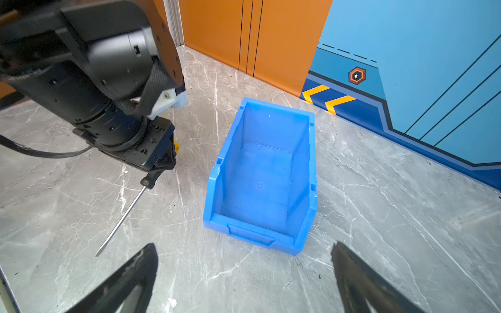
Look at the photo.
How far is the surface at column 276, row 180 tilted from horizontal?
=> 3°
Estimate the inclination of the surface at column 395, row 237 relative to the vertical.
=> 90°
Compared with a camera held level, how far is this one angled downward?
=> 50°
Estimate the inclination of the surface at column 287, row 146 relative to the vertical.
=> 6°
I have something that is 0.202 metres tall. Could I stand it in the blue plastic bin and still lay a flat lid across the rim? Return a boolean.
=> False
